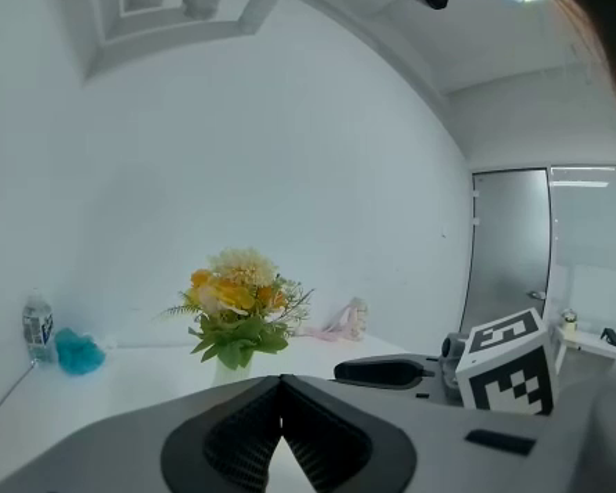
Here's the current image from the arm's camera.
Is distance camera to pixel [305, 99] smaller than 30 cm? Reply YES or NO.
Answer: NO.
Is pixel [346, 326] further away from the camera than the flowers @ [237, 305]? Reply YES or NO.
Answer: YES.
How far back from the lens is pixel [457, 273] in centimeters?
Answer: 174.4 cm.
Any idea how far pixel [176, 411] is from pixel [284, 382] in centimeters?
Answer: 5.1 cm.
